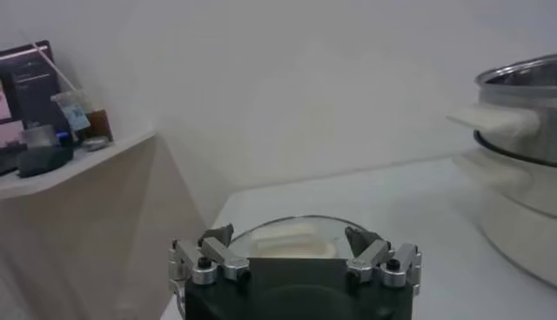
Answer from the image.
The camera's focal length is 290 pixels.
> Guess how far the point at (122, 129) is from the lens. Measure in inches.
30.5 inches
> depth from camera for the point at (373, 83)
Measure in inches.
25.5 inches
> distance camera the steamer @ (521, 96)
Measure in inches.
10.7 inches
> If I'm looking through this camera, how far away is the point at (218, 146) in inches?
29.7 inches
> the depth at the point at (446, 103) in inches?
25.2 inches
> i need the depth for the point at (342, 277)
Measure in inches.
5.9 inches
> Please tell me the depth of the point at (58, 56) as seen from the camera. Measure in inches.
28.9 inches
